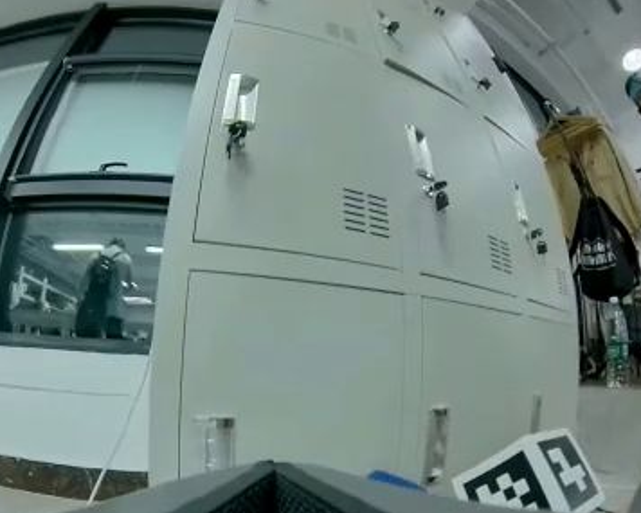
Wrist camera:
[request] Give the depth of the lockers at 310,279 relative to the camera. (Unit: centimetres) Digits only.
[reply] 30.8
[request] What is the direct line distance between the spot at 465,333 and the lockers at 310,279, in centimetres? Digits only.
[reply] 25.5
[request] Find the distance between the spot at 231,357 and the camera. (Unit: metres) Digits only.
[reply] 0.245
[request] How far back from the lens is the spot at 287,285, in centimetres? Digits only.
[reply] 29.5
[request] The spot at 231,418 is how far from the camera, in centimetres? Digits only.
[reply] 22.3
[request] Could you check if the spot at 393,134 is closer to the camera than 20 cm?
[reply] no
